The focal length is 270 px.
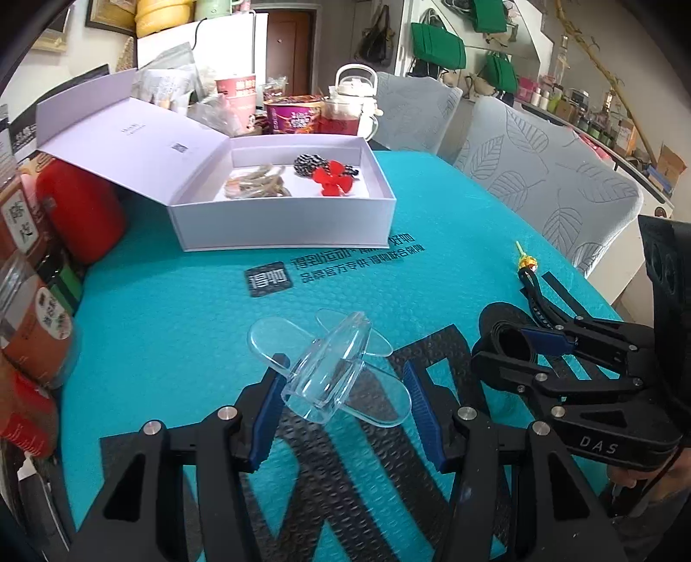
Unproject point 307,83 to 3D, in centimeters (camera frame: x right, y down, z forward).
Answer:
(-52.5, -299.9, 292.2)

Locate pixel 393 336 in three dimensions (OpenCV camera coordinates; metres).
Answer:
(0.038, 0.034, 0.200)

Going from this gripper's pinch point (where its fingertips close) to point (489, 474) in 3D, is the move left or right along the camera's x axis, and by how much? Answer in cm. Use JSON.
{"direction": "right", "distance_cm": 3.7}

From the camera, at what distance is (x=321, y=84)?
9.058 feet

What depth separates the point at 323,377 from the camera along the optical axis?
98 mm

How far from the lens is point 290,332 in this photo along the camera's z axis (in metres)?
0.115

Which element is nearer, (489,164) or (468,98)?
(489,164)

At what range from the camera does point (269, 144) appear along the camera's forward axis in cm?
36.6

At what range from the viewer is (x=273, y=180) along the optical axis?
27.7cm

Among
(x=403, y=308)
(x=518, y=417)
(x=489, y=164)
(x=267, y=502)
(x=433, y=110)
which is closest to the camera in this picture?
(x=267, y=502)

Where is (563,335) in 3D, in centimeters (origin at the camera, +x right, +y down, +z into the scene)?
(14.6, 2.9, 13.0)

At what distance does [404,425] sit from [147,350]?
0.665 ft

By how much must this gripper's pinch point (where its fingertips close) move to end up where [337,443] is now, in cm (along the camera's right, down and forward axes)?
(-0.4, 5.7, 1.2)

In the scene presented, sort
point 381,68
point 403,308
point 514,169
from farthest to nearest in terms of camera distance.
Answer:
point 381,68
point 514,169
point 403,308

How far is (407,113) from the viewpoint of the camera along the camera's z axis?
28.07 inches

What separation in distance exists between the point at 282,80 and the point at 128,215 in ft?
2.152

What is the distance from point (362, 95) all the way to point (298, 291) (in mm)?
502

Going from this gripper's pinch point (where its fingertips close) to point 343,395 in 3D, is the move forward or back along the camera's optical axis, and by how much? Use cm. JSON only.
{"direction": "back", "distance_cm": 3.1}

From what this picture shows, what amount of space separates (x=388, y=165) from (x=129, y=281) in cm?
42.8

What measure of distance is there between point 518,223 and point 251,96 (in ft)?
1.736

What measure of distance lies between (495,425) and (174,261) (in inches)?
11.48

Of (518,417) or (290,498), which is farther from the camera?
(518,417)

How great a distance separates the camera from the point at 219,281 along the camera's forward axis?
223 millimetres

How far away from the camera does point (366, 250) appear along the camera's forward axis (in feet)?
0.873

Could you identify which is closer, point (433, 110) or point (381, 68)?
point (433, 110)

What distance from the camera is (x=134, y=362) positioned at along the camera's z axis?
0.521ft

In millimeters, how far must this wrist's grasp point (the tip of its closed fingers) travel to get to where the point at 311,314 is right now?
83
